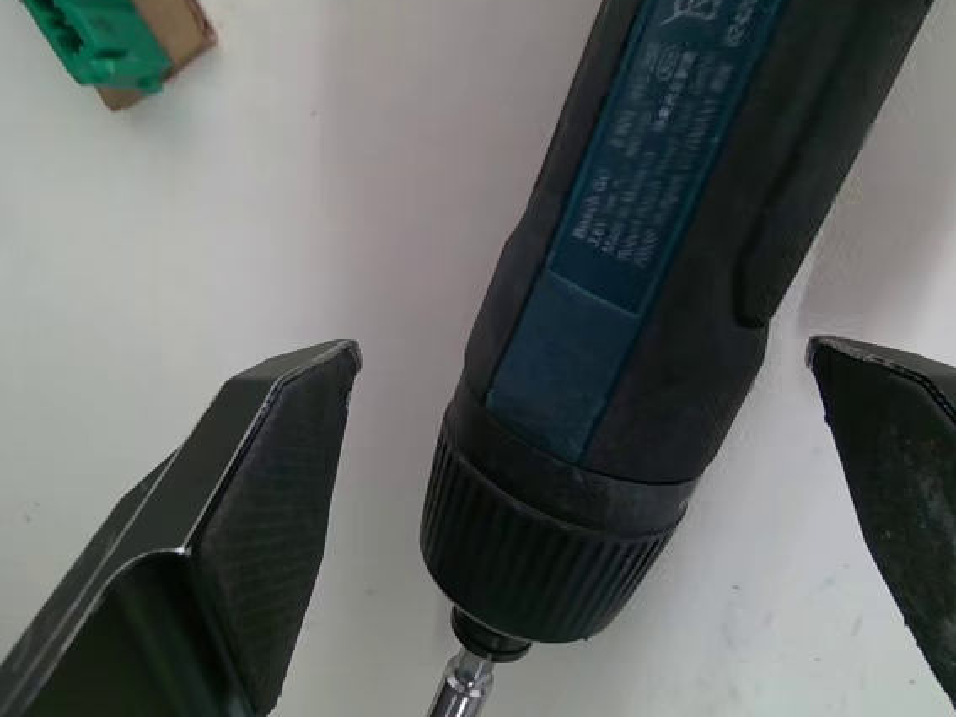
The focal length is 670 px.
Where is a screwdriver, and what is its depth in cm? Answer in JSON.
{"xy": [754, 29], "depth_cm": 7.0}
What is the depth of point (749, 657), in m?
0.132
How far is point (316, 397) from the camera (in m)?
0.088
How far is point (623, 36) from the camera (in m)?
0.075
